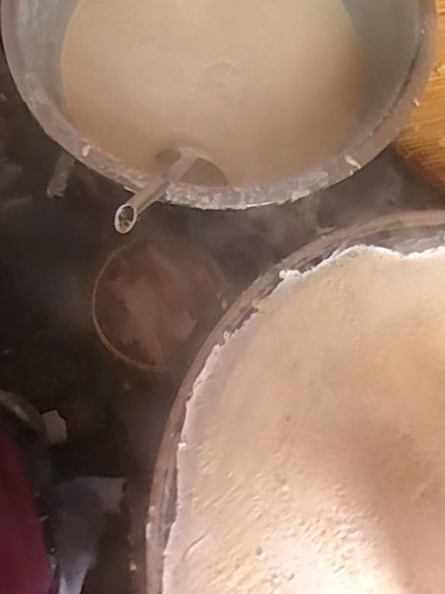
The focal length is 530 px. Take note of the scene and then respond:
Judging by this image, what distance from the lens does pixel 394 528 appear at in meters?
0.512

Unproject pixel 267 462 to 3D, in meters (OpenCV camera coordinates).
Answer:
(0.041, 0.150, 0.520)

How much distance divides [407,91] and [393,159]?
0.591ft

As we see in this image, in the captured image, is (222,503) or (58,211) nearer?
(222,503)

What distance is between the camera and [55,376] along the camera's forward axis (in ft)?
3.942

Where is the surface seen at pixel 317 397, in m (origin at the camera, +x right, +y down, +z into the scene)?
(0.090, 0.094, 0.534)

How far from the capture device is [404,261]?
1.872ft

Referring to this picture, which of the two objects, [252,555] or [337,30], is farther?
[337,30]

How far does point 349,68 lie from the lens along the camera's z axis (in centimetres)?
81.9

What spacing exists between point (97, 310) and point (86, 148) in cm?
48.6

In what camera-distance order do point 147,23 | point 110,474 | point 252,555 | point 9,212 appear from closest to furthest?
point 252,555 → point 147,23 → point 110,474 → point 9,212

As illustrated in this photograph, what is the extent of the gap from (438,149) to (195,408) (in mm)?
572

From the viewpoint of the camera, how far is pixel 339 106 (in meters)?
0.835

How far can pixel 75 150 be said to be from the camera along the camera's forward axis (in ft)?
1.976

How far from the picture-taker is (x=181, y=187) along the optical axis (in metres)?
0.602

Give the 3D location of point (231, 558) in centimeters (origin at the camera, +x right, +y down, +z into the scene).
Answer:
(0.7, 22.7, 50.4)

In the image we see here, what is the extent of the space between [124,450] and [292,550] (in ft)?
2.394

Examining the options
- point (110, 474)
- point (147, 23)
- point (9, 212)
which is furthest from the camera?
point (9, 212)

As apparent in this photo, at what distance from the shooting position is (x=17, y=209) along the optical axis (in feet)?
4.188

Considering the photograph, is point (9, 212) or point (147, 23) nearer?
point (147, 23)

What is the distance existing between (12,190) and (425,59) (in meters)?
1.059

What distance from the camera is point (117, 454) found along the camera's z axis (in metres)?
1.173

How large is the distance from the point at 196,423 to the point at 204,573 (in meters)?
0.123
